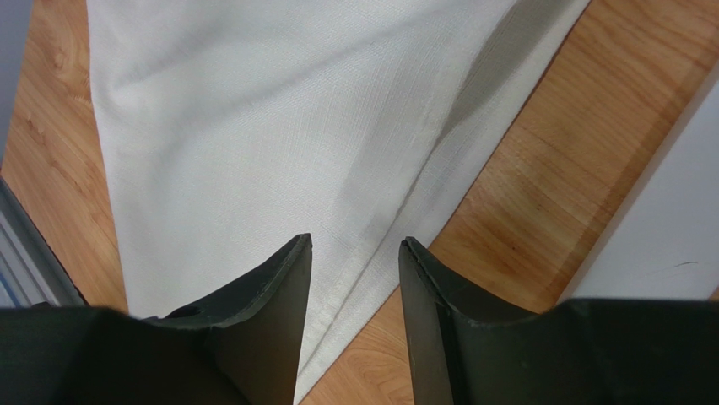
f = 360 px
Does the ray from the fingers go within 0.01 meters of the cloth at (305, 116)? Reply YES or NO.
NO.
How far in the gripper's pointing direction does the cloth lie beyond the fingertips in metres?
Estimated 0.075 meters.
